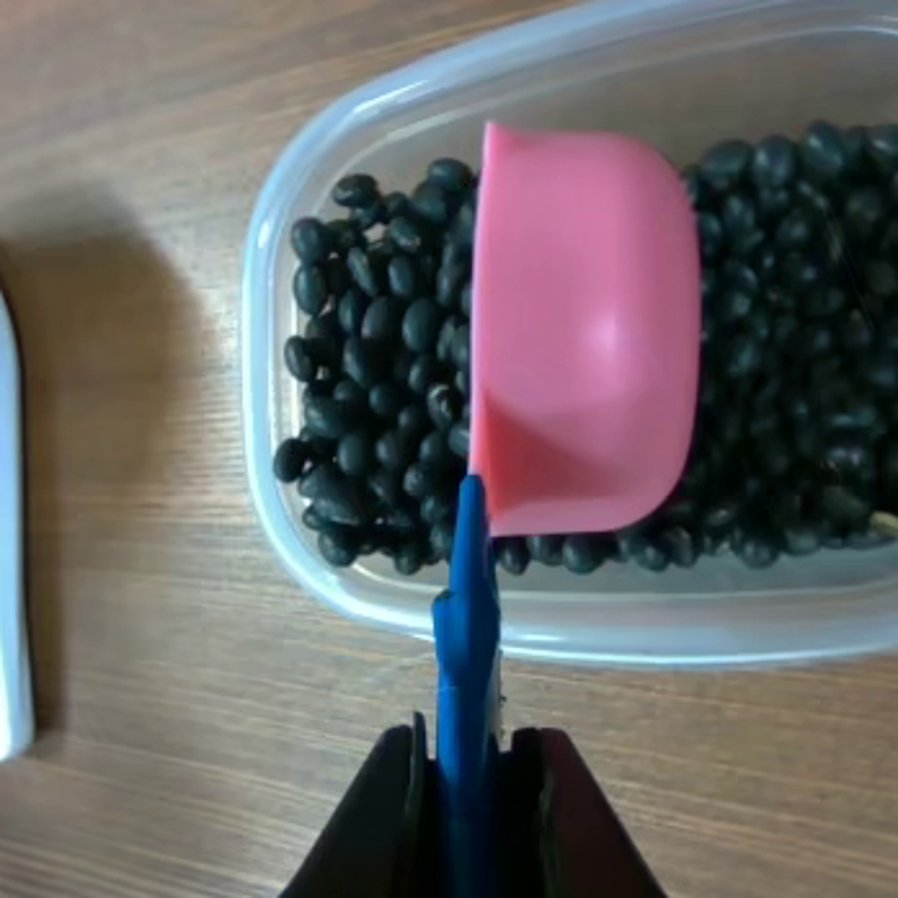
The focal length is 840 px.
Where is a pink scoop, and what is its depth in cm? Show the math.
Location: (584, 236)
Edges: (584, 135), (584, 530)
Size in pixels = 530 - 135 = 395 px
Actual size ≈ 6.5 cm
Depth = focal length · actual size / size in pixels = 840 · 6.5 / 395 = 13.8 cm
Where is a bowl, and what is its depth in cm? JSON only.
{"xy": [677, 73], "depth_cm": 16.1}
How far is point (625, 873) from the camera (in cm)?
6.2
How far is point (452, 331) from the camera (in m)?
0.173
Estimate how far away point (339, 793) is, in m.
0.264
